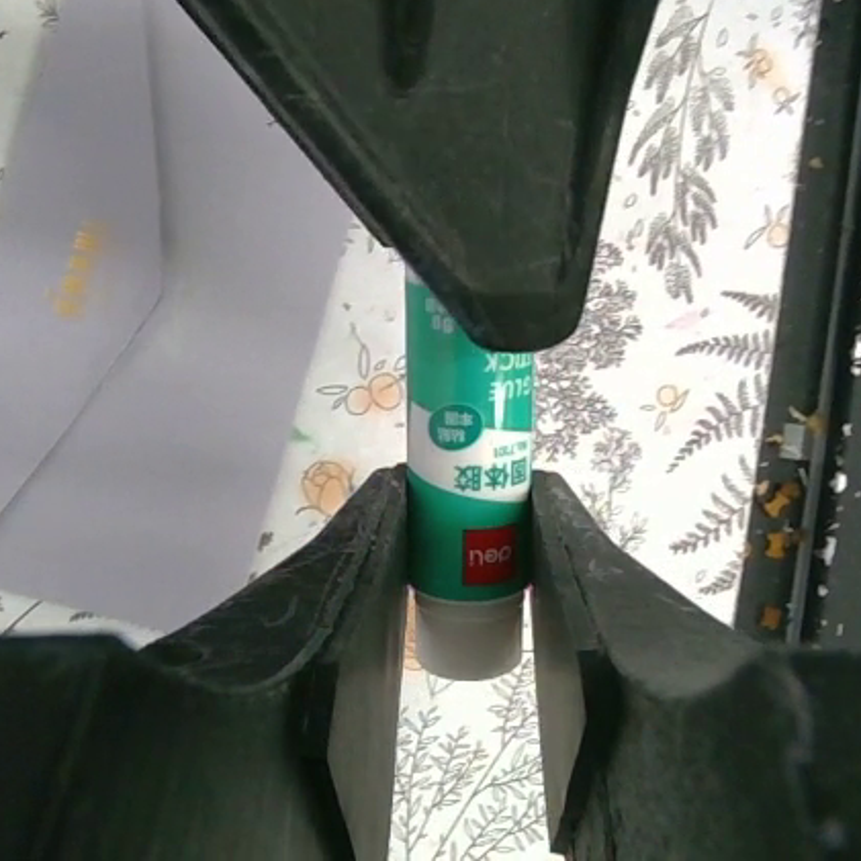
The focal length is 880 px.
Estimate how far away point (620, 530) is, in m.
0.320
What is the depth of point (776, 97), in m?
0.326
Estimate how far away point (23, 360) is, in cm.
29.0
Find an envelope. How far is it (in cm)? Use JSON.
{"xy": [162, 256], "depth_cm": 29.5}
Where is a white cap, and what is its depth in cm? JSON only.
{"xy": [469, 630], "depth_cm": 13.2}
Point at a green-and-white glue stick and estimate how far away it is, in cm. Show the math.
Pixel: (469, 385)
Edges: (408, 477), (530, 477)
Span in pixels = 530 − 408 = 122 px
Actual span ≈ 1.8 cm
Depth = focal length × actual span ÷ span in pixels = 880 × 1.8 ÷ 122 = 13.0 cm
